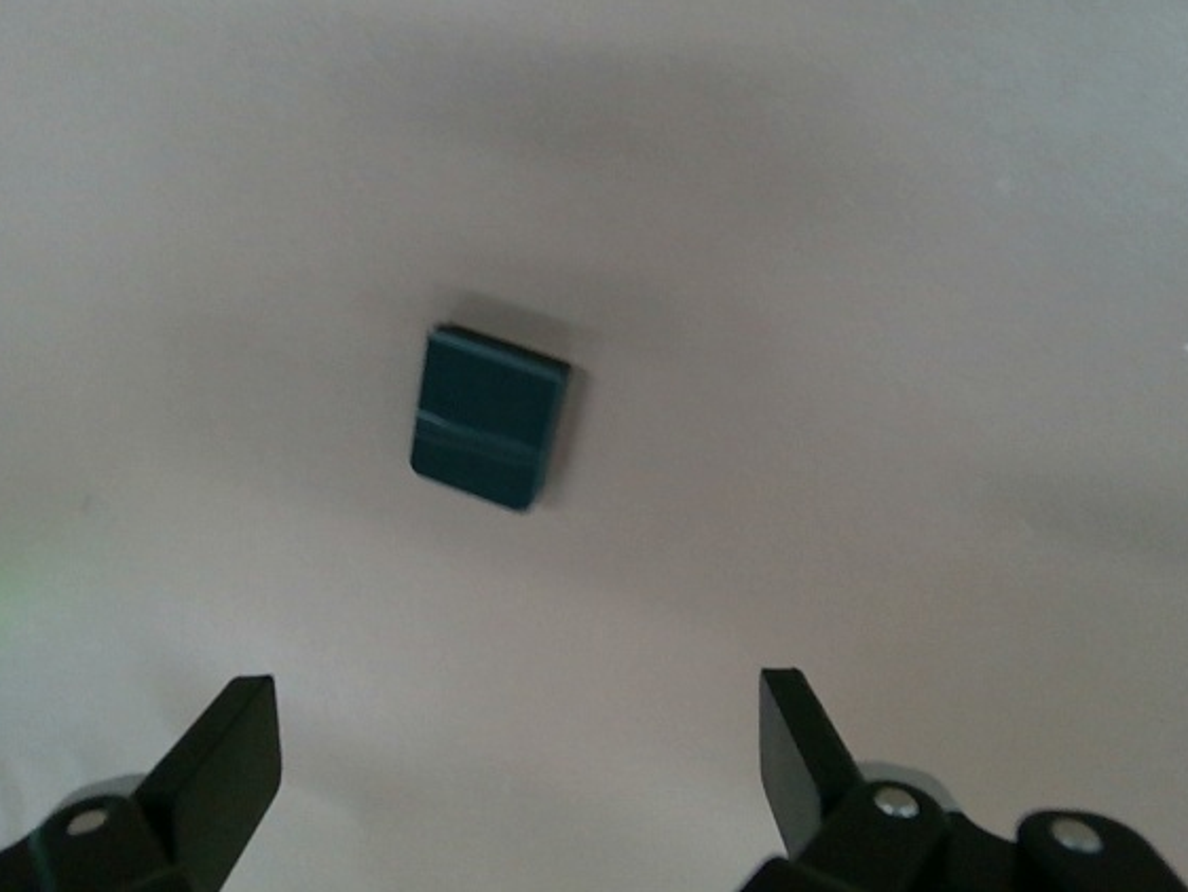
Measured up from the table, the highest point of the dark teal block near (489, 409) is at 2 cm.
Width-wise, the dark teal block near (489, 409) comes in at 7 cm.
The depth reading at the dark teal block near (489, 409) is 40 cm.
